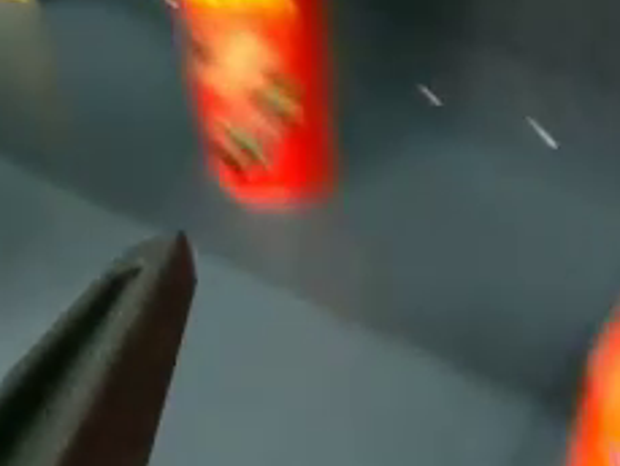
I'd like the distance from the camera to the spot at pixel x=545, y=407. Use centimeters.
35.1cm
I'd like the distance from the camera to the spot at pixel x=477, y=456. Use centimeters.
34.0cm
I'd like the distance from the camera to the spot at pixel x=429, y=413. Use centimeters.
35.7cm
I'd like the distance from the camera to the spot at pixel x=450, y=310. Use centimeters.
39.2cm
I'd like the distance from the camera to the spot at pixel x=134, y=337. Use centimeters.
10.4cm
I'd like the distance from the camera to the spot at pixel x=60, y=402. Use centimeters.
9.4cm
